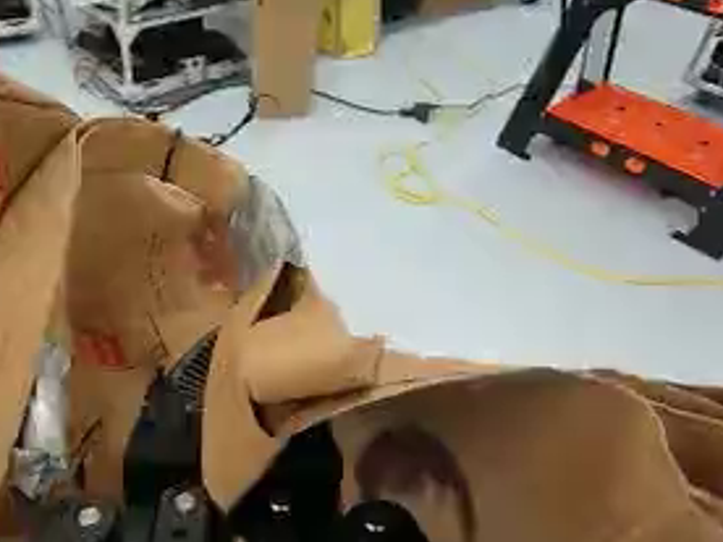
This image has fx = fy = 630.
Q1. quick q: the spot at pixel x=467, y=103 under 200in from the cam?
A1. yes

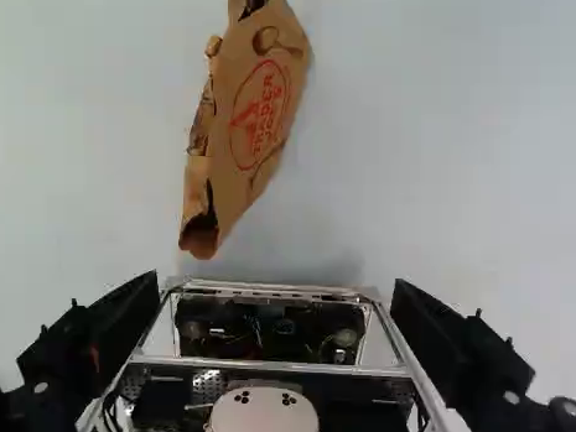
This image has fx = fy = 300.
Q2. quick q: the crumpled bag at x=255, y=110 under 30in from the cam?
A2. yes

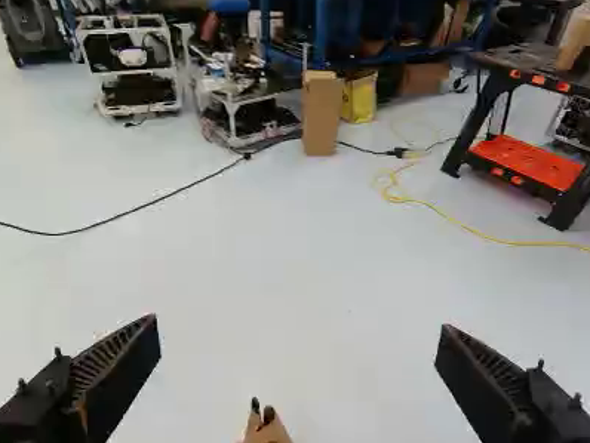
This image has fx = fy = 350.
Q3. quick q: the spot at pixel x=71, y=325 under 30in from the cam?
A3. no

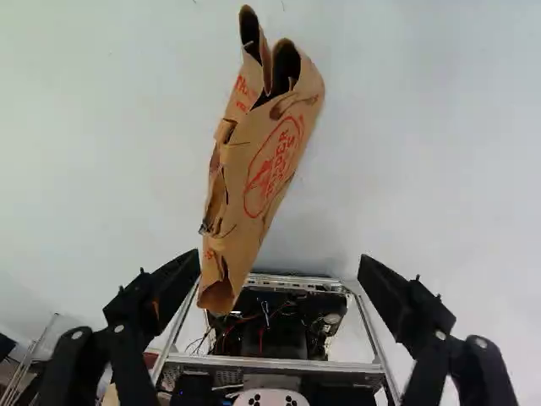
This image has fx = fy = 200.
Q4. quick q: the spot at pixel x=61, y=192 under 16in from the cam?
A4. no

